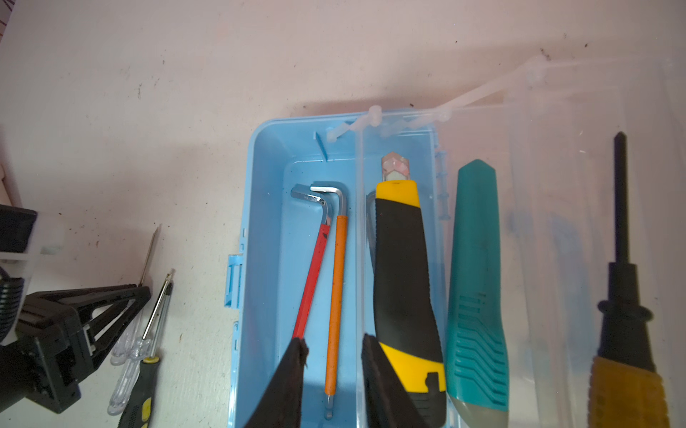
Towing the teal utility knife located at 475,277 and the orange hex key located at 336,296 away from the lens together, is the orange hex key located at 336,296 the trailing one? No
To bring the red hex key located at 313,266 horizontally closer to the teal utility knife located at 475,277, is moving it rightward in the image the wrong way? No
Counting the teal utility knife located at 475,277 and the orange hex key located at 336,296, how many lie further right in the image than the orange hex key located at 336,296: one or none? One
